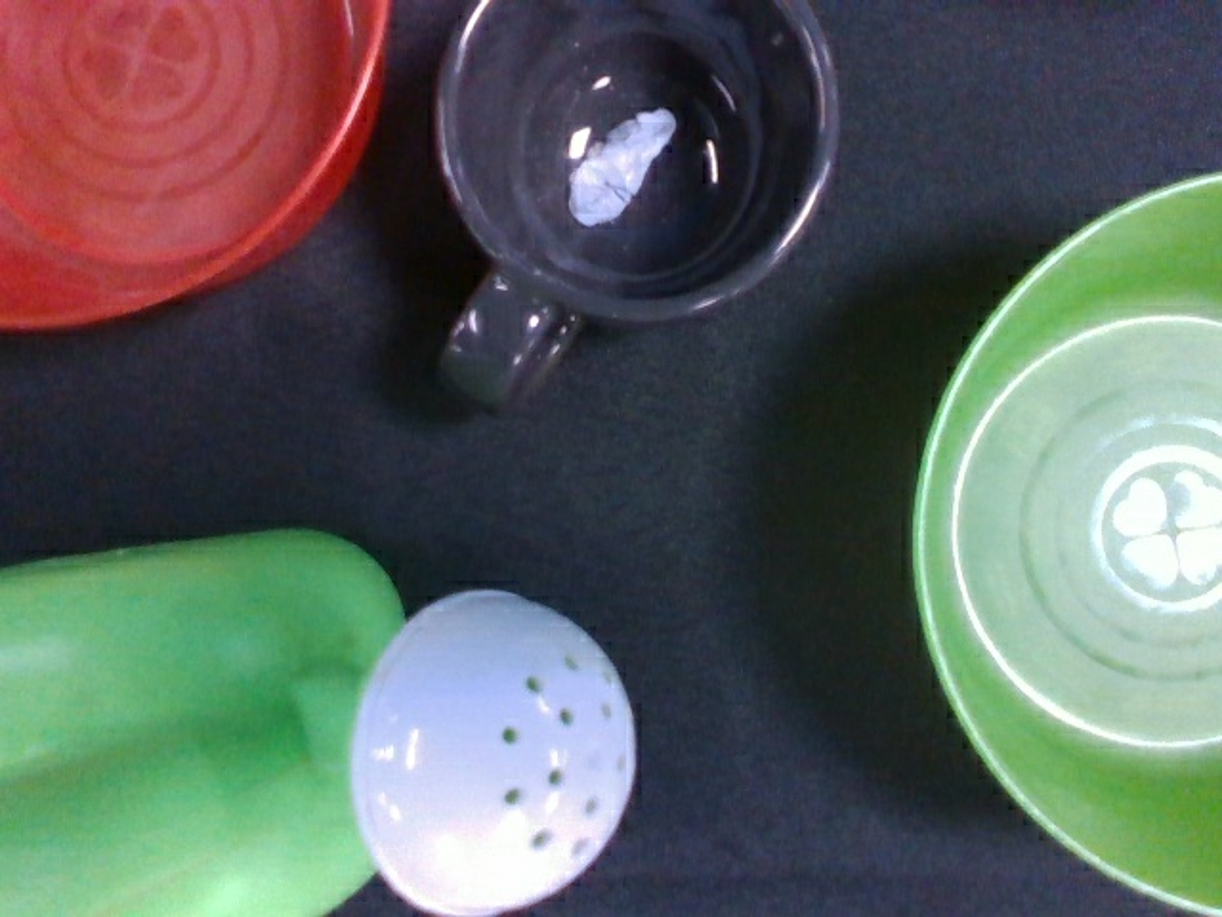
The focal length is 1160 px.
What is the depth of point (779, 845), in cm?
22.9
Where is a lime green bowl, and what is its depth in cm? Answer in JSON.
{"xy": [1089, 537], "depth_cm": 22.8}
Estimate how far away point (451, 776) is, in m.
0.12
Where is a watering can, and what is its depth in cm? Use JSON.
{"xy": [174, 726], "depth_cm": 14.2}
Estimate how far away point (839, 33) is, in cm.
23.1
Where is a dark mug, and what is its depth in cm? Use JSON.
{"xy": [634, 144], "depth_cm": 22.0}
